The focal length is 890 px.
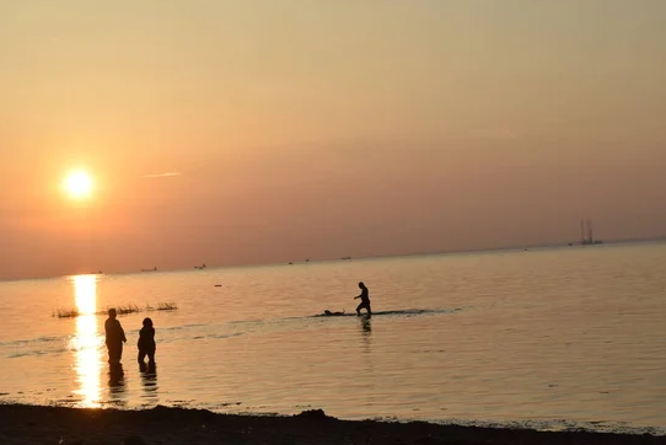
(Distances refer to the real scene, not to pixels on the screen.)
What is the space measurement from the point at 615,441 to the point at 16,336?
4893 cm

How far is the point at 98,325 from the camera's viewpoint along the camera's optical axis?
6892 centimetres

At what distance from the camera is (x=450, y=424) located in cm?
1918

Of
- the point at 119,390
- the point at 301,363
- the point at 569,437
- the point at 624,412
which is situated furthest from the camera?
the point at 301,363

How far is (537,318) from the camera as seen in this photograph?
5277 centimetres

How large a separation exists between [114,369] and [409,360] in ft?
35.9

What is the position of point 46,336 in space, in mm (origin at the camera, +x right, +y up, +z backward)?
(-18337, -7267, -56790)

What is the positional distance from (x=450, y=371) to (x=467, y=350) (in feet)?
21.6

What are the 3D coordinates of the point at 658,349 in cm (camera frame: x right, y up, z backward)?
(1254, -491, -3446)

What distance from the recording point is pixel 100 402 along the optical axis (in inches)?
989

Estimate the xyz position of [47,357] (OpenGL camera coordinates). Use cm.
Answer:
(-1335, -629, -4154)

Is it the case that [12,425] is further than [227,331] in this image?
No

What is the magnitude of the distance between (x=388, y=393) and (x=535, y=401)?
14.0 feet

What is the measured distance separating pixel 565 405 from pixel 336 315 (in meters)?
39.5

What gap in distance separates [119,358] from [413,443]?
20302mm

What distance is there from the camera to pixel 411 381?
27.9 metres

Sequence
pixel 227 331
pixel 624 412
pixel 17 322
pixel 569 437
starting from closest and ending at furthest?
pixel 569 437
pixel 624 412
pixel 227 331
pixel 17 322

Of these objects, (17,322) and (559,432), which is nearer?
(559,432)

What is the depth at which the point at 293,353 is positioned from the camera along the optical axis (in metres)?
38.3

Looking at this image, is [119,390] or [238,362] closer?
[119,390]

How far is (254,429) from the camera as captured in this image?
1775 cm

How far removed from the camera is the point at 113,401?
25.4 metres

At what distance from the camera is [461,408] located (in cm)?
2260
